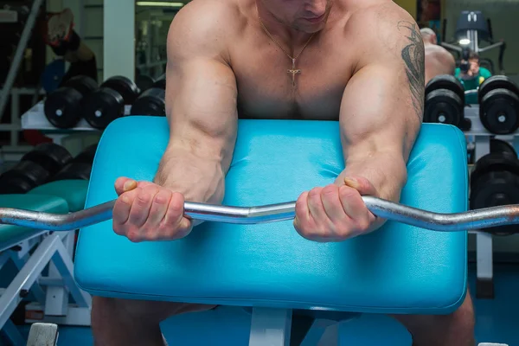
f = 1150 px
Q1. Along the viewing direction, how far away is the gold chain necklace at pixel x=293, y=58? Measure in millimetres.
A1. 1980 millimetres

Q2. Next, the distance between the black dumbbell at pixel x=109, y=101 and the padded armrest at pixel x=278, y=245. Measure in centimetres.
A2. 240.8 centimetres

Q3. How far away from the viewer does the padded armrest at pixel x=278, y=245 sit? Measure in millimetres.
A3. 1776 millimetres

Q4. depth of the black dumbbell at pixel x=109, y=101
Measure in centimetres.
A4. 408.9 centimetres

